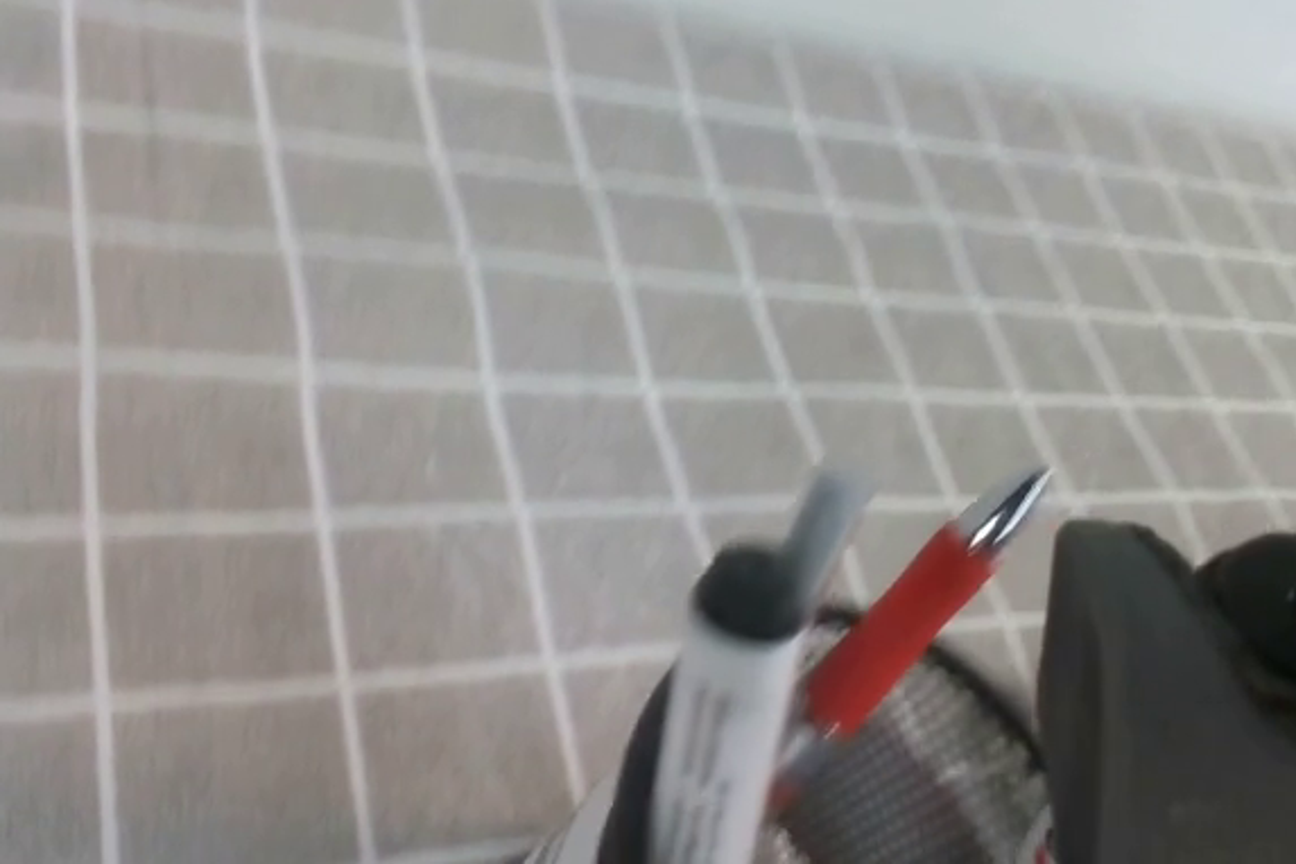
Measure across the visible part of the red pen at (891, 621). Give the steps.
Actual size ≈ 1.1 cm
Opposite edges: (873, 606), (924, 650)
Size in pixels = √((924 - 873)² + (650 - 606)²) = 67 px
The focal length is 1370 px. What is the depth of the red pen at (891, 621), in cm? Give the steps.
Distance = focal length · actual size / size in pixels = 1370 · 1.1 / 67 = 22.5 cm
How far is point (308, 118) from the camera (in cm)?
38.8
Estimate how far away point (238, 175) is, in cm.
36.5
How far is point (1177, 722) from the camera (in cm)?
7.9
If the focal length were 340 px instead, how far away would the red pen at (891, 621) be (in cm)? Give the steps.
Distance = focal length · actual size / size in pixels = 340 · 1.1 / 67 = 5.6 cm
